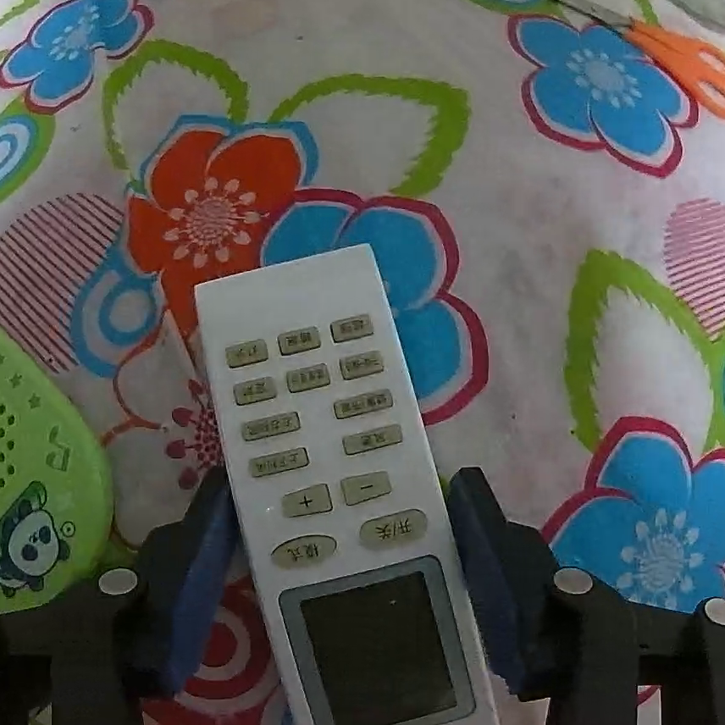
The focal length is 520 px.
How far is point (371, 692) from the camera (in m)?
0.094
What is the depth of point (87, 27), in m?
0.176
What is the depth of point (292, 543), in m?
0.102
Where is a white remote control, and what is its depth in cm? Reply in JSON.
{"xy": [338, 473], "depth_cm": 10.7}
